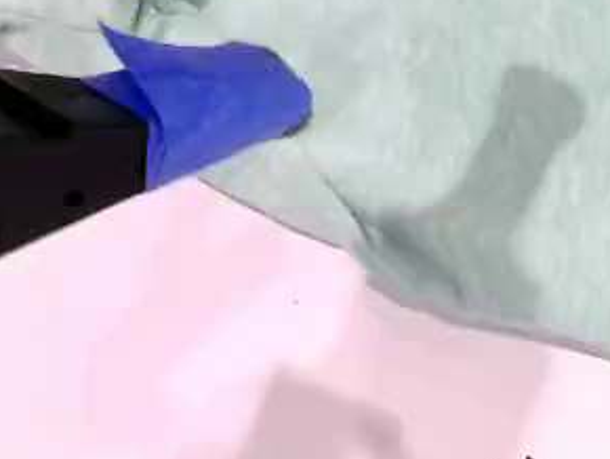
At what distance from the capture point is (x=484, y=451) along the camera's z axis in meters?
0.154

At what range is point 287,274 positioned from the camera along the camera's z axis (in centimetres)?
17.7

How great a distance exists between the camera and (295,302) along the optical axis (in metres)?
0.176

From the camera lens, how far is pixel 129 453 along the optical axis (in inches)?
7.84

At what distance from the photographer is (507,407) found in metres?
0.152

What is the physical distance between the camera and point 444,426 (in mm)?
158

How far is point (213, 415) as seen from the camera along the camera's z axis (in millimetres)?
187
